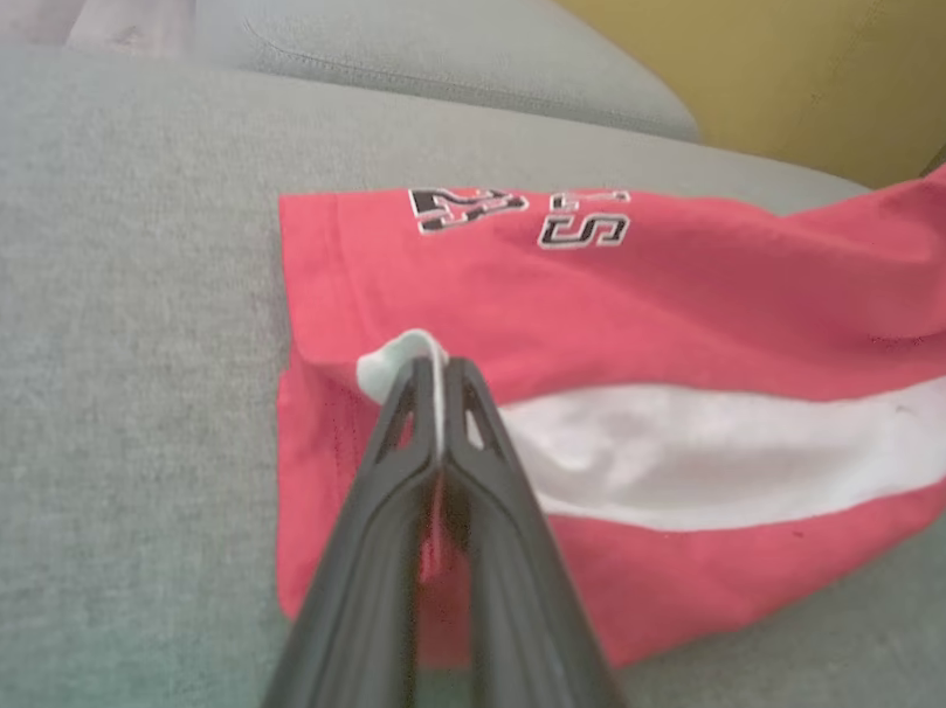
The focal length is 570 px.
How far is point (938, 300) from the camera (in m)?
0.195
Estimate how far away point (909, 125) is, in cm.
67.3
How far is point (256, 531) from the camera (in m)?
0.117
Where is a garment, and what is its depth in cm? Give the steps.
Position in the image: (766, 373)
Edges: (687, 199), (713, 631)
Apparent size = sqrt((713 - 687)^2 + (631 - 199)^2) = 433 px
Real size: about 11.3 cm
Depth = focal length * real size / apparent size = 570 * 11.3 / 433 = 14.9 cm
